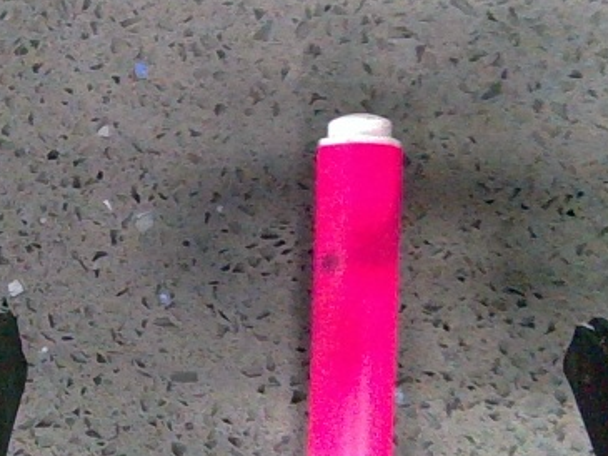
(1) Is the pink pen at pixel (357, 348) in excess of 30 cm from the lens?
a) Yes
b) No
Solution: b) No
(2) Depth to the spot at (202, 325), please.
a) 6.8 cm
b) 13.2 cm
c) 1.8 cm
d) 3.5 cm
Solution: b) 13.2 cm
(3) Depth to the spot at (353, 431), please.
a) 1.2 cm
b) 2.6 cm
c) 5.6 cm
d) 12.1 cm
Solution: d) 12.1 cm
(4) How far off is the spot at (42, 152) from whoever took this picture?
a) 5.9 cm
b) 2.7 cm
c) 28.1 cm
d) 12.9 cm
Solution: d) 12.9 cm
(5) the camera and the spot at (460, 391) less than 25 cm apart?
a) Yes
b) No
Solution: a) Yes
